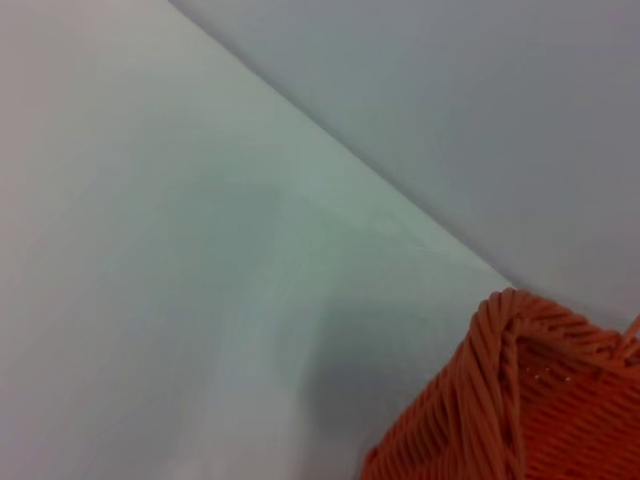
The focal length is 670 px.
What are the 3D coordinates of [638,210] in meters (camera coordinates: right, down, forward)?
(0.170, -0.016, 0.367)

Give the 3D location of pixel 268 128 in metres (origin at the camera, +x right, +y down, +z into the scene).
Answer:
(-0.025, -0.055, 0.332)

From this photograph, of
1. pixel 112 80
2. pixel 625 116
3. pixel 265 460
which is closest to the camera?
pixel 265 460

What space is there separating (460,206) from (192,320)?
0.669 ft

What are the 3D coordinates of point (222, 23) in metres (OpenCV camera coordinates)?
(-0.050, -0.111, 0.345)

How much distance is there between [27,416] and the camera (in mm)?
189

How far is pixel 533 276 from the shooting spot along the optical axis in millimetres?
417

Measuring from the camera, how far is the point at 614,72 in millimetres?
318

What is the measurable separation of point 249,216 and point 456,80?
0.430ft

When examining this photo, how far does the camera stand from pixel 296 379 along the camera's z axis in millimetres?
262

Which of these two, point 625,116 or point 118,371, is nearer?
point 118,371

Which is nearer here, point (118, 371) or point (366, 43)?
point (118, 371)

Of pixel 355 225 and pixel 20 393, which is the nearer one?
pixel 20 393

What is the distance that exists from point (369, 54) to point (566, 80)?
0.095 meters

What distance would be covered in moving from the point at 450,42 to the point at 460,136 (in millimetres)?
54

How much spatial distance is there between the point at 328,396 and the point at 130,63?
165mm

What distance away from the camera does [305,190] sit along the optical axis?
1.069ft

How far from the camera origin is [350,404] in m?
0.274

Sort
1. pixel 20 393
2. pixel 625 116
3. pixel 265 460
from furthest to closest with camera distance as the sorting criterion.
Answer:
pixel 625 116, pixel 265 460, pixel 20 393

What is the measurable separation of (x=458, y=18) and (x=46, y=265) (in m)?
0.216

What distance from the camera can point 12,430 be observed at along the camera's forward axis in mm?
184

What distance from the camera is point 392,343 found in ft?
1.020

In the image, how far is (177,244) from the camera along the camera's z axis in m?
0.256
